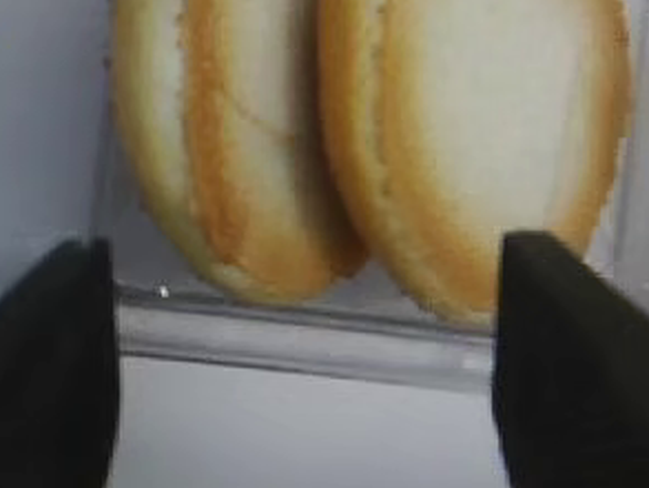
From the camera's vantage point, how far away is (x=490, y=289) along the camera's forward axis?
0.713 feet

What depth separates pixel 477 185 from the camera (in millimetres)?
212

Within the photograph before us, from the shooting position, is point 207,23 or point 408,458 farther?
point 408,458

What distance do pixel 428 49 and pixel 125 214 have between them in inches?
3.82

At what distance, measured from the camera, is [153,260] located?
0.866 feet

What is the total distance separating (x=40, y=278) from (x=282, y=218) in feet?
0.320

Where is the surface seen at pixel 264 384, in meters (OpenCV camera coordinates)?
(-0.015, 0.034, 0.272)

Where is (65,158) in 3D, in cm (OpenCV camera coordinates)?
(-6.2, -2.0, 25.8)

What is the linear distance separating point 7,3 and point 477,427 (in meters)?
0.154

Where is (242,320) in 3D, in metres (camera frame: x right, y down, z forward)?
(-0.020, 0.018, 0.268)

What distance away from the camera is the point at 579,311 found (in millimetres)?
99

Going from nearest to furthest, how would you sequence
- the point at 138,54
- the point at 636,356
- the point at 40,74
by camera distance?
1. the point at 636,356
2. the point at 138,54
3. the point at 40,74

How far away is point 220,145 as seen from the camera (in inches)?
7.26

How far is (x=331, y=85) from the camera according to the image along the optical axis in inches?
7.63

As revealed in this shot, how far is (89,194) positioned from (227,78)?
0.286ft

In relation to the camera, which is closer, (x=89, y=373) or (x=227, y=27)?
(x=89, y=373)

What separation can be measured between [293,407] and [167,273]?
45mm

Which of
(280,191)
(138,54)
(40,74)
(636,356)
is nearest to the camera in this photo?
(636,356)

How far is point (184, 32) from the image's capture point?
0.176 m

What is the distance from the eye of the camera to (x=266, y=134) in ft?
0.640

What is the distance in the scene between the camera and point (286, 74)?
0.655 ft

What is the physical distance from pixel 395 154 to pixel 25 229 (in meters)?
0.107

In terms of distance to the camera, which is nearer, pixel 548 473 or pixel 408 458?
pixel 548 473
